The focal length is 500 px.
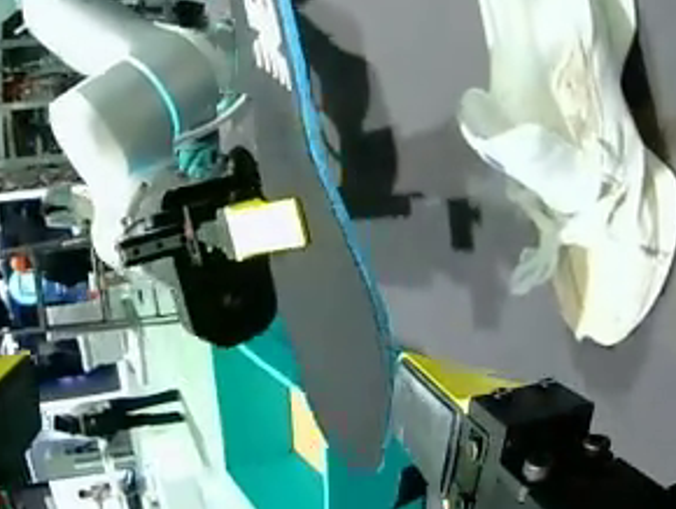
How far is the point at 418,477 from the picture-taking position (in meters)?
0.553

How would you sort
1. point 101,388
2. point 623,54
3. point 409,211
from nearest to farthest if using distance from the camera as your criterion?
point 623,54
point 409,211
point 101,388

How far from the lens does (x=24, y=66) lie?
1824 mm

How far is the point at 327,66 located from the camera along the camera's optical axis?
61.4 cm

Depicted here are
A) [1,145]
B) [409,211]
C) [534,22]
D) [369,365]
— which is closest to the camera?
[369,365]

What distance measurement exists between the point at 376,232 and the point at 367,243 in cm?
2.4

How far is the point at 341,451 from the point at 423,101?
357mm

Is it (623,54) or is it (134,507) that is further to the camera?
(134,507)

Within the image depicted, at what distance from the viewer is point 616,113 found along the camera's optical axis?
240 millimetres

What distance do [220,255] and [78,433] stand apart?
495.1 cm

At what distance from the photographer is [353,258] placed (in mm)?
190

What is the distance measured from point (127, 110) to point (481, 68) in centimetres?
31.8

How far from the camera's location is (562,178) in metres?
0.239

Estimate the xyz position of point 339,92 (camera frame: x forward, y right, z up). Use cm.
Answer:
(60.2, 0.5, 20.3)

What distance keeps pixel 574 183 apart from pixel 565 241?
4.4 cm

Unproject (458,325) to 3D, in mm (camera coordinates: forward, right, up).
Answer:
(493, 124, -74)

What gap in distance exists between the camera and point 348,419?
0.742 ft

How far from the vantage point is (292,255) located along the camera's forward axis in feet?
0.779

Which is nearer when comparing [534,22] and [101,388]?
[534,22]

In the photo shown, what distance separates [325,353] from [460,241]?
0.906 ft

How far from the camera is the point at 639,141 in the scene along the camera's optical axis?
0.827 feet

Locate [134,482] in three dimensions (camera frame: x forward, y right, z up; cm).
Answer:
(514.1, -227.2, -282.8)
